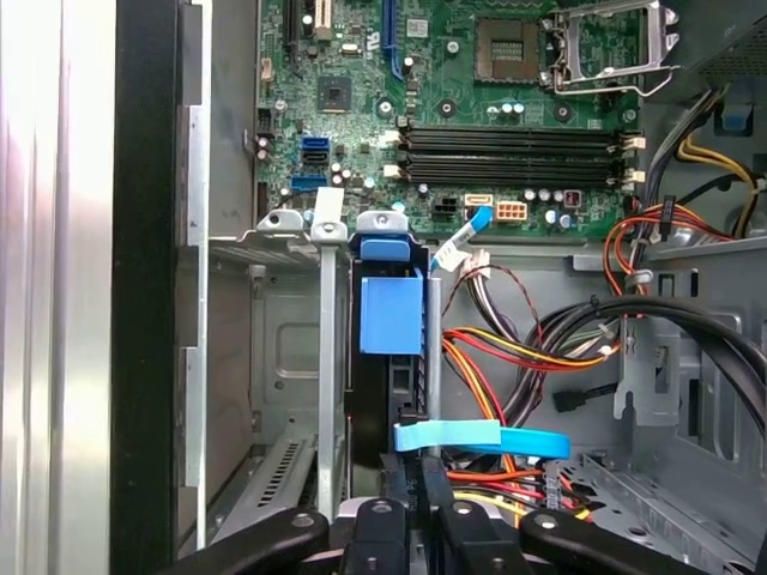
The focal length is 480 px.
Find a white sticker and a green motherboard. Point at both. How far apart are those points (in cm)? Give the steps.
White sticker: pixel (416, 26), depth ≈ 30.0 cm
Green motherboard: pixel (440, 65), depth ≈ 30.1 cm
Offset in the image plane ≈ 2.9 cm
Depth offset = 30.1 − 30.0 = 0.1 cm
Straight-line distance = √(offset in the image plane² + depth offset²) = √(2.9² + 0.1²) = 2.9 cm
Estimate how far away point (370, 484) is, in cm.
16.4
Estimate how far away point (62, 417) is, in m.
0.315
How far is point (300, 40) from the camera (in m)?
0.297
